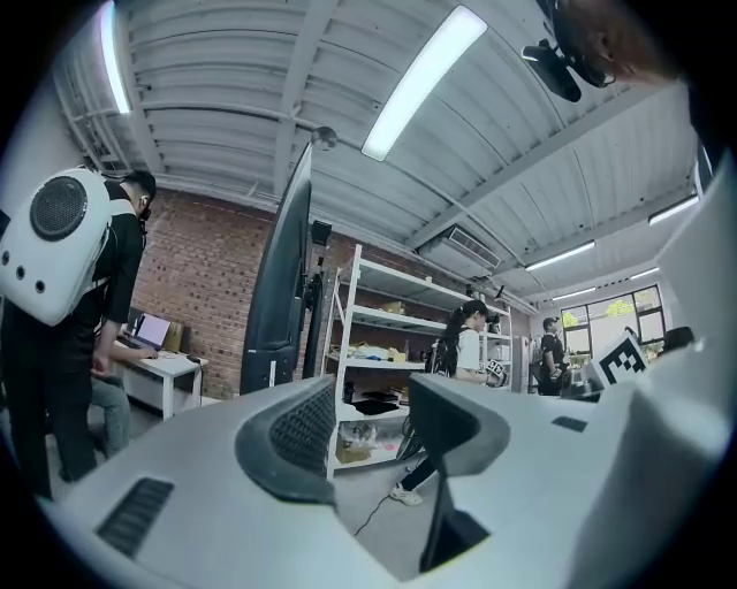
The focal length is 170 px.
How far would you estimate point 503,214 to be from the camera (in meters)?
1.85

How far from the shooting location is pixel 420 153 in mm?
1371

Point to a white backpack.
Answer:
[53, 246]

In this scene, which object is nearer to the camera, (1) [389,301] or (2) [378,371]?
(2) [378,371]

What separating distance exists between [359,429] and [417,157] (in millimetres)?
2556

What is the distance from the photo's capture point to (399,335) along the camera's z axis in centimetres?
217.1

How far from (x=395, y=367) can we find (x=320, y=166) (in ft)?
7.08

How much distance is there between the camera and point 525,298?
368.7 centimetres

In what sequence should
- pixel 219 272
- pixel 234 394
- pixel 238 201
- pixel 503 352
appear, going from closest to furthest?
pixel 234 394, pixel 219 272, pixel 238 201, pixel 503 352

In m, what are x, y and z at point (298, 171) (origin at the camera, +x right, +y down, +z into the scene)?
(-0.192, -0.323, 0.394)

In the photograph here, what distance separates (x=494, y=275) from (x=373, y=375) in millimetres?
2873

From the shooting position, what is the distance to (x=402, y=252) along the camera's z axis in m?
2.48

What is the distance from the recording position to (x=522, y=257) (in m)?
2.52

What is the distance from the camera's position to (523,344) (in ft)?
9.21

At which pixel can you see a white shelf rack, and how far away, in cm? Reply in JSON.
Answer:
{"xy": [384, 316], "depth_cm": 144.8}

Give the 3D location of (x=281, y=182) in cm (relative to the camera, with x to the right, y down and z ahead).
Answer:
(-102.5, -127.2, 169.0)

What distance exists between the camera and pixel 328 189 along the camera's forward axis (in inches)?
75.56

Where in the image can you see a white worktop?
(165, 364)

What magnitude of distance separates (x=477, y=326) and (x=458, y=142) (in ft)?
5.28

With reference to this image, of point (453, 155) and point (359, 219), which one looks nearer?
point (453, 155)
